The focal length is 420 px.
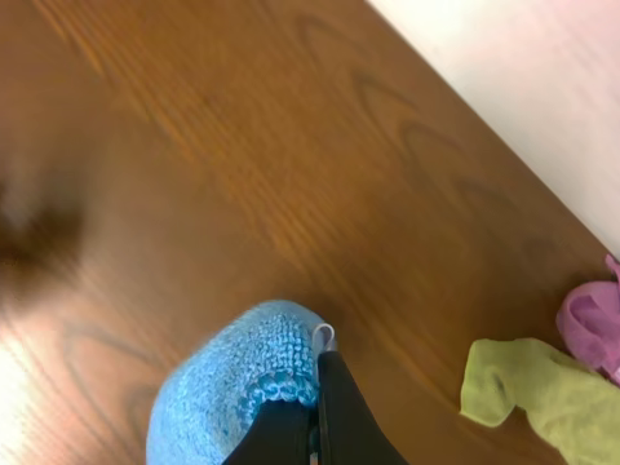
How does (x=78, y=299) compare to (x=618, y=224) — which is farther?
(x=618, y=224)

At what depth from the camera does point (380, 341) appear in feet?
1.690

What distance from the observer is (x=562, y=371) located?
0.520 m

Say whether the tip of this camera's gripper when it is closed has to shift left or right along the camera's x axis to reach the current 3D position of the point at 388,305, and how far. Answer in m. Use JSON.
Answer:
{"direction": "right", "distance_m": 0.099}

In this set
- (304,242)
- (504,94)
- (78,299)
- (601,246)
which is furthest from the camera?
(601,246)

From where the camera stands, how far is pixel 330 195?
20.95 inches

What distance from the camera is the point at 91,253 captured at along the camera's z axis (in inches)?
17.91

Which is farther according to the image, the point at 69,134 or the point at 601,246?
the point at 601,246

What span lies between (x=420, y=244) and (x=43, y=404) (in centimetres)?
46.3

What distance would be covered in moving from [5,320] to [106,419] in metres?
0.144

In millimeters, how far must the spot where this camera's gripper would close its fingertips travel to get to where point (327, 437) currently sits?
35

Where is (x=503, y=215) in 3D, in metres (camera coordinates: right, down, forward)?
(0.272, -0.025, 0.590)

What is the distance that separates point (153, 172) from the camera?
0.485 meters

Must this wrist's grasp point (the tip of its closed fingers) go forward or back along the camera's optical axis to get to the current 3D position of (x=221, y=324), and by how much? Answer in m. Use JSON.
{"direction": "forward", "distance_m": 0.380}

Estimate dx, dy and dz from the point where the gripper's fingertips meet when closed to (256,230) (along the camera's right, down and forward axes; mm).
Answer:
(-63, -37, 408)

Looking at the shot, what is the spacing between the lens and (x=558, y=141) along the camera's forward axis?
56.2 centimetres

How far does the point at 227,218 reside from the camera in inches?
19.55

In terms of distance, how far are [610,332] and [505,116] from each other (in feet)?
1.045

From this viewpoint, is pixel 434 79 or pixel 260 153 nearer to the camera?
pixel 260 153

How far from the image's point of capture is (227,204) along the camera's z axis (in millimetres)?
500

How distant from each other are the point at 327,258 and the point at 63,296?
0.295 metres

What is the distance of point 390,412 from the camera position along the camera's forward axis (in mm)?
503

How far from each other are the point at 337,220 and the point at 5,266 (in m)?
0.370

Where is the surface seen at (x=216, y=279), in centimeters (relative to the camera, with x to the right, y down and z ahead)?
(-10.7, 5.4, 48.2)

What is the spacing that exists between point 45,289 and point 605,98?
66.2cm

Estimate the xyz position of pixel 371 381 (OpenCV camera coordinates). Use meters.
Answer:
(0.074, 0.179, 0.504)

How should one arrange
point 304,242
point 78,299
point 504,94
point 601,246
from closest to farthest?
point 78,299
point 304,242
point 504,94
point 601,246
